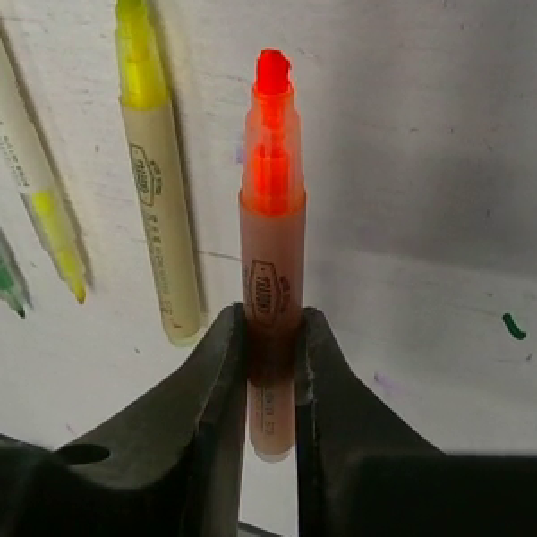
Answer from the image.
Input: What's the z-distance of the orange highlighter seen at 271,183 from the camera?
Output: Approximately 0.111 metres.
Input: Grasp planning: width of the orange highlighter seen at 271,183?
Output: 0.011 metres
